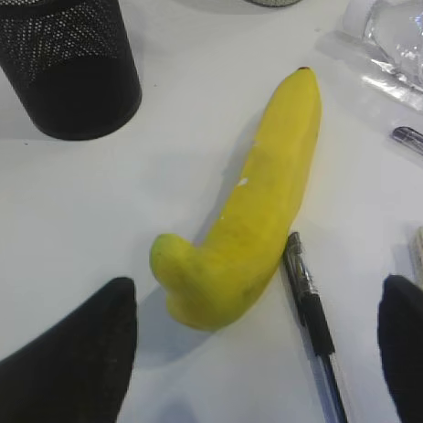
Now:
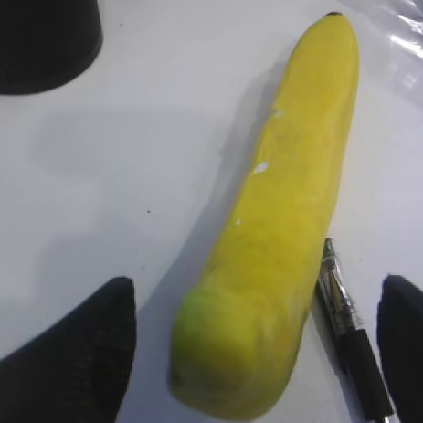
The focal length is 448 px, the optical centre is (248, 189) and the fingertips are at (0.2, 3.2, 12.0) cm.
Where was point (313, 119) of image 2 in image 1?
[281, 146]
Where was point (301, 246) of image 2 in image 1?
[264, 232]
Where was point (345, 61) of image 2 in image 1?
[308, 103]
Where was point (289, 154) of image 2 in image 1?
[262, 172]
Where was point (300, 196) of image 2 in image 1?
[266, 200]
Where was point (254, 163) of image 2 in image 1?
[239, 179]
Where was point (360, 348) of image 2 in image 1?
[314, 307]
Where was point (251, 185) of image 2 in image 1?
[235, 193]
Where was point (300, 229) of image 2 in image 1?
[264, 221]
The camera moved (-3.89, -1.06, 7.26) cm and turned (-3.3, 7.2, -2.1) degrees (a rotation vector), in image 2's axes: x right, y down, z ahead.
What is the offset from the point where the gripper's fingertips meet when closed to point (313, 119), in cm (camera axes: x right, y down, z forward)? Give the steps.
Match in image 1: (281, 146)
Lens distortion: small
With the camera's turn undone = (281, 146) rotated by (3.3, -7.2, 2.1) degrees = (227, 120)
Disparity in x = 227 - 313 = -86 px
Pixels from centre = 227 - 248 = -21 px
Depth = (focal length * move right - pixels from centre * move ahead) / disparity = (448 * (-3.89) - (-21) * 7.26) / (-86) = (-1742.72 - (-152.46)) / (-86) = -1590.26 / (-86) = 18.5 cm
Right of the camera = (x - centre x) * depth / focal length = (313 - 248) * 18.5 / 448 = 2.7 cm
Down from the camera = (y - centre y) * depth / focal length = (119 - 189) * 18.5 / 448 = -2.9 cm
Offset = (right, down, depth) - fingertips = (2.7, -2.9, 18.5) - (0.2, 3.2, 12.0) = (2.5, -6.1, 6.5) cm
Is that point where the fingertips would close? no
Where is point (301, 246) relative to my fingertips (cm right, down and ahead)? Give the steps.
Match in image 1: (264, 232)
Lens distortion: small
With the camera's turn undone = (264, 232) rotated by (3.3, -7.2, 2.1) degrees = (207, 206)
Disparity in x = 207 - 301 = -94 px
Pixels from centre = 207 - 248 = -41 px
Depth = (focal length * move right - pixels from centre * move ahead) / disparity = (448 * (-3.89) - (-41) * 7.26) / (-94) = (-1742.72 - (-297.66)) / (-94) = -1445.06 / (-94) = 15.4 cm
Right of the camera = (x - centre x) * depth / focal length = (301 - 248) * 15.4 / 448 = 1.8 cm
Down from the camera = (y - centre y) * depth / focal length = (246 - 189) * 15.4 / 448 = 2.0 cm
Offset = (right, down, depth) - fingertips = (1.8, 2.0, 15.4) - (0.2, 3.2, 12.0) = (1.6, -1.2, 3.4) cm
Is that point where the fingertips would close? no
